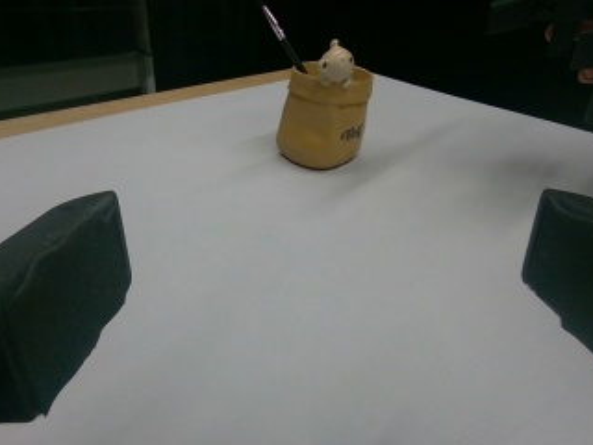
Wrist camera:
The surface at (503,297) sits 24.6cm from the camera.
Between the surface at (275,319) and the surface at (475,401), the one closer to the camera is the surface at (475,401).
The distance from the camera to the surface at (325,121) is 34.1cm.
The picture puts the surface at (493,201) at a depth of 35.3cm.
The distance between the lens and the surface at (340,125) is 34.4cm.
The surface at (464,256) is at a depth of 27.8cm.
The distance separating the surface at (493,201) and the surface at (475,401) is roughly 21.8cm.
